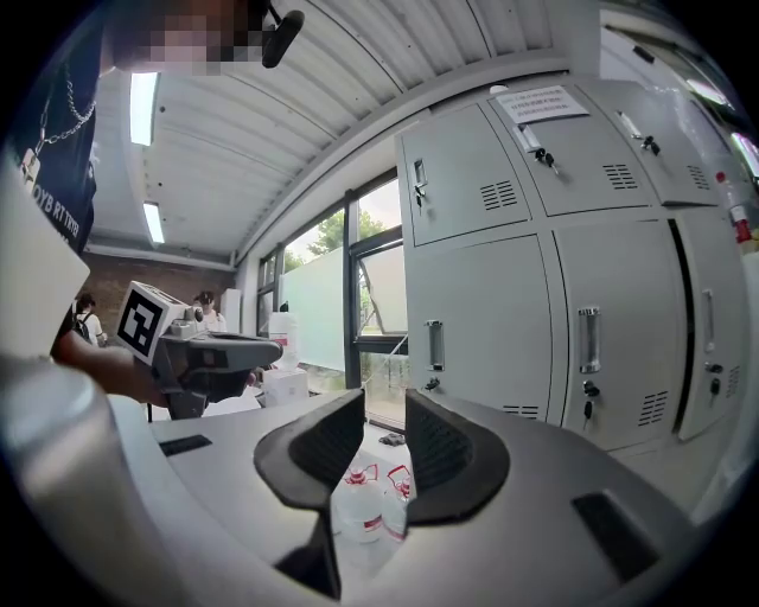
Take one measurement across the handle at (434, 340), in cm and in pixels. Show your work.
Actual size ≈ 10.9 cm
Opposite edges: (434, 320), (436, 370)
Apparent size = √((436 − 434)² + (370 − 320)²) = 50 px
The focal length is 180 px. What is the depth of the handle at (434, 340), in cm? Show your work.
Depth = focal length × actual size / apparent size = 180 × 10.9 / 50 = 39.2 cm
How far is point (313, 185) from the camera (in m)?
1.651
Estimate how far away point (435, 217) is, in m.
0.394
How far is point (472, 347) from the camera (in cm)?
32.4
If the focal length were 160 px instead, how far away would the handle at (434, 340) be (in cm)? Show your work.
Depth = focal length × actual size / apparent size = 160 × 10.9 / 50 = 34.9 cm
